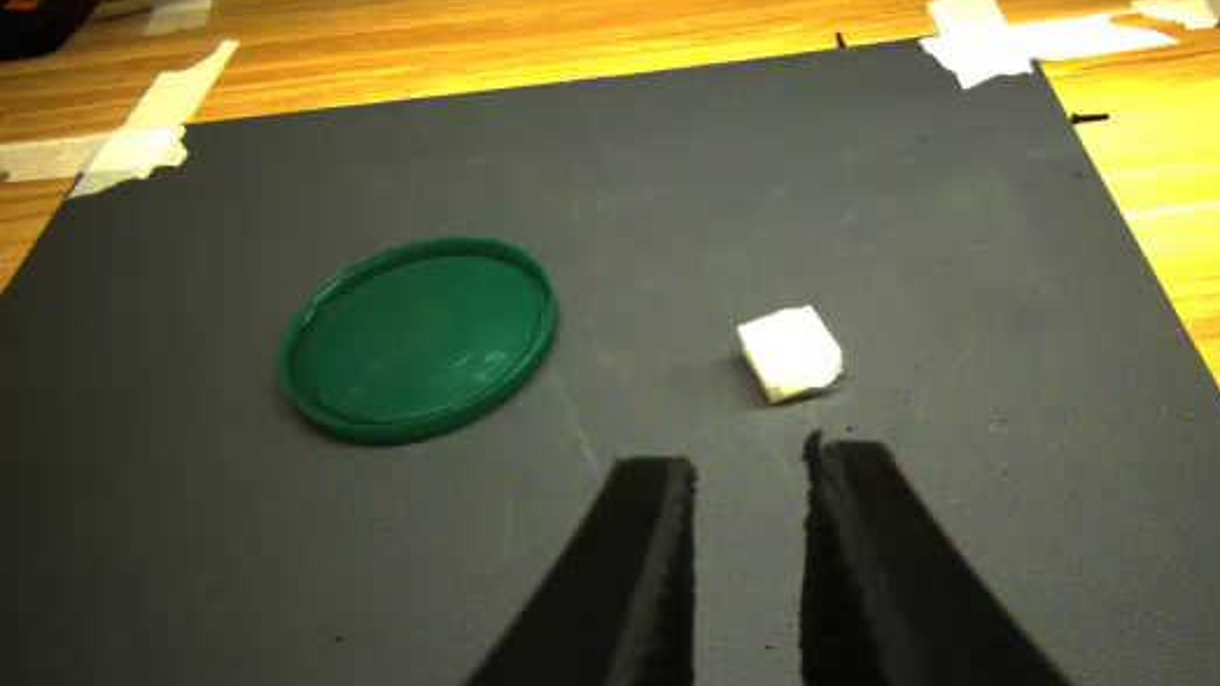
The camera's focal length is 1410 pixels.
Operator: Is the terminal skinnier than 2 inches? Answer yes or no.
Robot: Yes
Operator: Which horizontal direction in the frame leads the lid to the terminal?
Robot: Right
